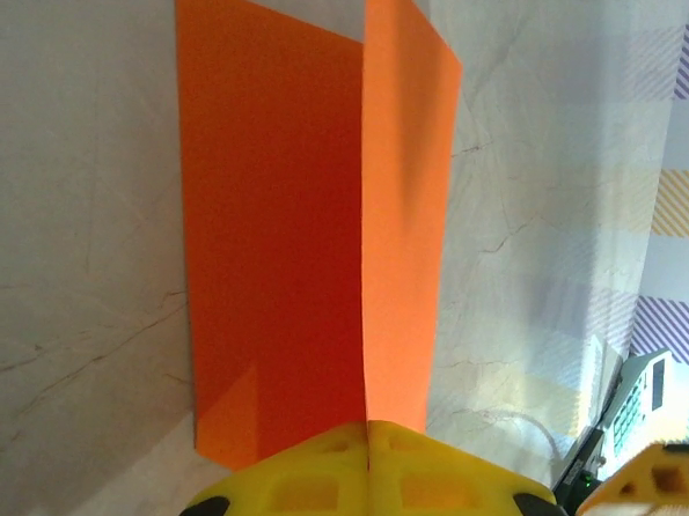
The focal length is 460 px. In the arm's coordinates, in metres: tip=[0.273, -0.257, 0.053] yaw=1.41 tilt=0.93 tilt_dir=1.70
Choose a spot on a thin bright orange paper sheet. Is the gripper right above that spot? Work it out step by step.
Thin bright orange paper sheet: pixel (317, 133)
Going straight down, the gripper lands at: (284, 409)
Gap right in the picture ≈ 0.011 m
Gap up in the picture ≈ 0.063 m
Picture right, in the arm's axes = (cos(yaw), sin(yaw)) = (cos(1.41), sin(1.41)) = (0.160, 0.987)
Picture up, in the arm's axes = (-sin(yaw), cos(yaw)) = (-0.987, 0.160)
Move = gap right · picture right + gap up · picture up = 0.011 · (0.160, 0.987) + 0.063 · (-0.987, 0.160) = (-0.060, 0.021) m
Target = tip + move = (0.273, -0.257) + (-0.060, 0.021) = (0.213, -0.236) m
Distance to move = √((-0.060)² + 0.021²) = 0.064 m
Lined up (within 0.02 m)? 0.064 ≥ 0.02, so no
